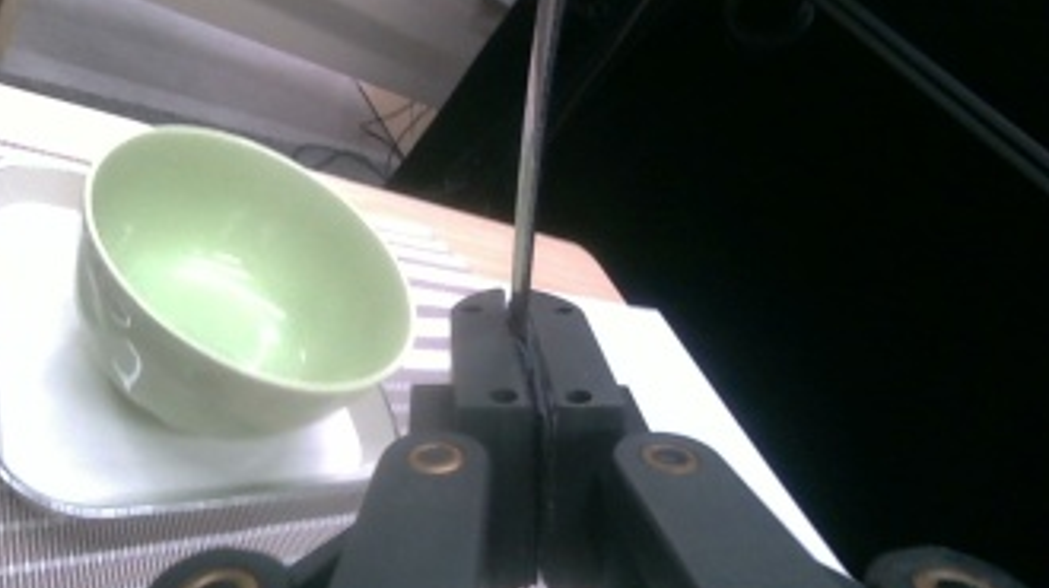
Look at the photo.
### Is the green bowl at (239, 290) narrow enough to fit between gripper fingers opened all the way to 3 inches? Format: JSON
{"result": false}

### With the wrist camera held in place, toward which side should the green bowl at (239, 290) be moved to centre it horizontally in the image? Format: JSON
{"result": "right"}

